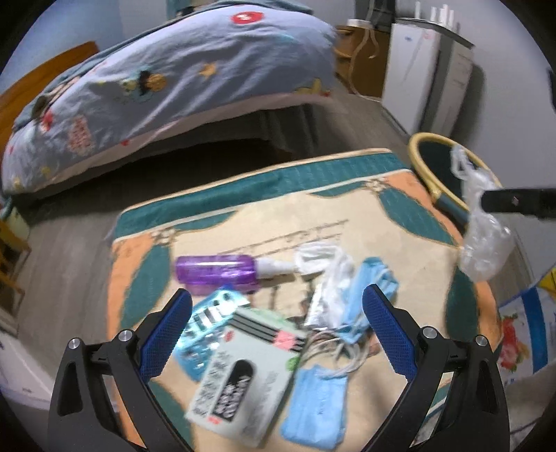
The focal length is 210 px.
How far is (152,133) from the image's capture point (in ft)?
1.488

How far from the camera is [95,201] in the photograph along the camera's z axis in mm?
674

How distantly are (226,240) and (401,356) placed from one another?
234mm

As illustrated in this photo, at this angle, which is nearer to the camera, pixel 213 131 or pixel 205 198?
pixel 205 198

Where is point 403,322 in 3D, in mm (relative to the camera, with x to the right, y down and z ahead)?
(52, 39, 72)

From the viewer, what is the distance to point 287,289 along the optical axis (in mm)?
225

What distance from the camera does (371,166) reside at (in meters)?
0.328

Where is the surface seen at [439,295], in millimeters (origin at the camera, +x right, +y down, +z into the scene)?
(197, 80, 199)

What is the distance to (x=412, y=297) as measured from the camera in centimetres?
20.3

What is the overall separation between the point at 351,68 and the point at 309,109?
94.0 cm

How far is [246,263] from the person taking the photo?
0.216m

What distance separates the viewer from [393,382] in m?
0.151

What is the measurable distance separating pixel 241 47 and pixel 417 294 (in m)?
0.534

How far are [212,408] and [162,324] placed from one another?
130 millimetres

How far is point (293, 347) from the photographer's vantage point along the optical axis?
0.170 metres

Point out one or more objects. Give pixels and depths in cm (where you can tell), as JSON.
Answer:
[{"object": "patterned table cover", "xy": [348, 216], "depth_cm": 27.5}, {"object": "blister pack", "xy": [209, 320], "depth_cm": 19.6}, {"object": "bag", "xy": [487, 240]}, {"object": "purple spray bottle", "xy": [215, 269], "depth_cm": 21.0}, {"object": "white appliance", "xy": [427, 70]}, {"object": "bed", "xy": [174, 80], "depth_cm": 38.0}]

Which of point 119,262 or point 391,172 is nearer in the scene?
point 119,262

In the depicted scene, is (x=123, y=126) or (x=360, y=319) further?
(x=123, y=126)
